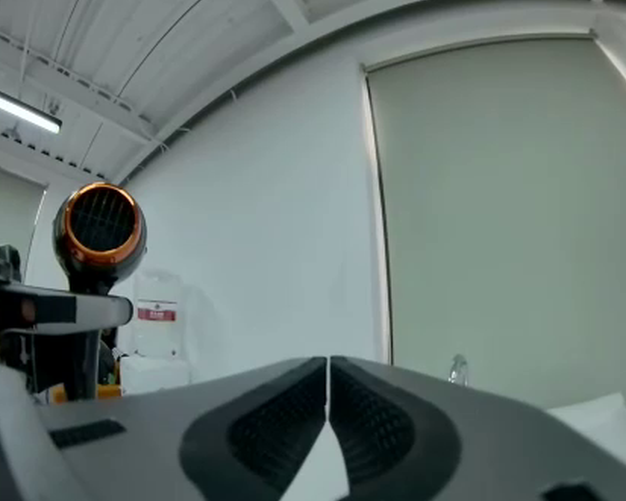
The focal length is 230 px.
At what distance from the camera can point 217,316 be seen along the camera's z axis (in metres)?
1.063

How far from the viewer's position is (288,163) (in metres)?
1.049

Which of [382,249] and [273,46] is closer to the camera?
[382,249]

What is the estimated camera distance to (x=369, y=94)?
3.591ft

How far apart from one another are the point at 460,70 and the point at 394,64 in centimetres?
38.7

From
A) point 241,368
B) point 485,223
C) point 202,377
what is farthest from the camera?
point 202,377

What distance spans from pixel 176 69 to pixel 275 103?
101.0cm

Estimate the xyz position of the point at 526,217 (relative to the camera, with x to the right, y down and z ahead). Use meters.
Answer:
(0.770, -0.111, 0.625)

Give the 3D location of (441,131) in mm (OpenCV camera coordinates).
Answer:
(571, -532, 853)

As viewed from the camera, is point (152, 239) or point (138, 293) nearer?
point (138, 293)

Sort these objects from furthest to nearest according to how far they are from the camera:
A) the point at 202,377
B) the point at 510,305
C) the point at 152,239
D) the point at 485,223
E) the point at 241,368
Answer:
the point at 152,239
the point at 202,377
the point at 241,368
the point at 485,223
the point at 510,305

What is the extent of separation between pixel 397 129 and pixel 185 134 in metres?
1.886

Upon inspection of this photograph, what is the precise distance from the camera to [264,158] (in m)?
1.150

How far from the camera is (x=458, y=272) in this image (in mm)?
723

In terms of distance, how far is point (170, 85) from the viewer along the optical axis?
4.935 ft

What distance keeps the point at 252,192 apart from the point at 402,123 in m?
0.820

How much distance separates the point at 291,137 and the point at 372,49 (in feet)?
2.422

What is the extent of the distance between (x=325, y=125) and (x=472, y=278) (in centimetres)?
91.0

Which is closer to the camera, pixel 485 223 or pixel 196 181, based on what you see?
pixel 485 223

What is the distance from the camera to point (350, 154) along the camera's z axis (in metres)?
0.882

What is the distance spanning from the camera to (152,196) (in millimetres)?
1879

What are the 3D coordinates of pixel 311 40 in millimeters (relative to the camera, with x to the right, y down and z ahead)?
(-33, -1284, 1094)

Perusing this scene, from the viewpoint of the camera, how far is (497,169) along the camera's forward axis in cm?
70.6
